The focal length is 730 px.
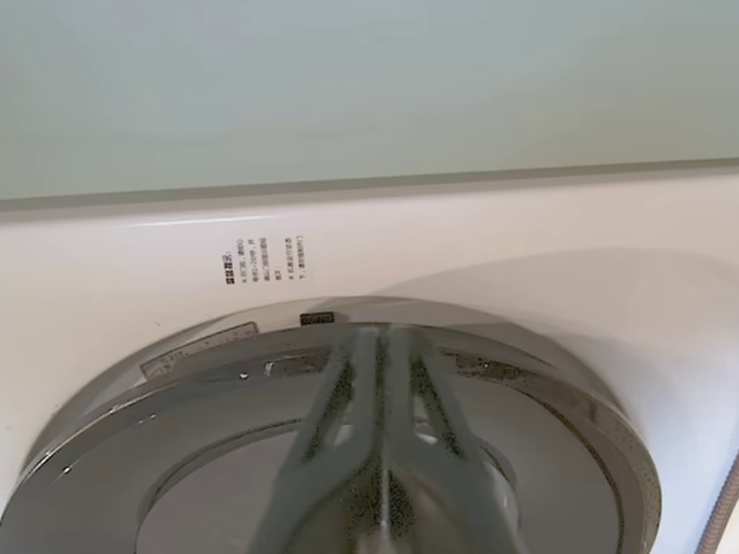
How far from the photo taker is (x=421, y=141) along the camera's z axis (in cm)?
37.6

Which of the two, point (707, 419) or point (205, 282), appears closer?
point (205, 282)

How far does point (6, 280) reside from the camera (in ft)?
1.284

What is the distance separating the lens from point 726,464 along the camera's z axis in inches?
22.17

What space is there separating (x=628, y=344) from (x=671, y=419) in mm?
93

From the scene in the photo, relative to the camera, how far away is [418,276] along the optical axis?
424 mm

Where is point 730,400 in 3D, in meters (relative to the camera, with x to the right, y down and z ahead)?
(0.263, 0.090, 0.520)

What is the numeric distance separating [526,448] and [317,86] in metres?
0.271

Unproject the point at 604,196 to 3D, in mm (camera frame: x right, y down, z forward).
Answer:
(134, -46, 408)

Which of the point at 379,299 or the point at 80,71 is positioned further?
the point at 379,299

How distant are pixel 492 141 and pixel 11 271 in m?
0.265

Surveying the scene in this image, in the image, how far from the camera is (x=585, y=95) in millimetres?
372

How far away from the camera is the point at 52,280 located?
39.5 centimetres

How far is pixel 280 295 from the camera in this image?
42.0cm

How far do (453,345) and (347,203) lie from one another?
0.103m

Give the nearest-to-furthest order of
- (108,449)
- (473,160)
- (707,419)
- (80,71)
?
(80,71), (473,160), (108,449), (707,419)

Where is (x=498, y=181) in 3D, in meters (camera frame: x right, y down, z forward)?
(0.071, -0.052, 0.396)

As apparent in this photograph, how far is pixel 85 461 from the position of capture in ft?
1.423

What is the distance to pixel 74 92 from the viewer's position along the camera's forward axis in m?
0.340

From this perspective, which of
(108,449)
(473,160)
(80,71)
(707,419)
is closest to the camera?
(80,71)

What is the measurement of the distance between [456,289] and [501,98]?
0.119 meters

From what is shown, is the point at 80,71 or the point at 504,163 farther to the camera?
the point at 504,163

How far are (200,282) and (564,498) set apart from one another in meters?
0.296
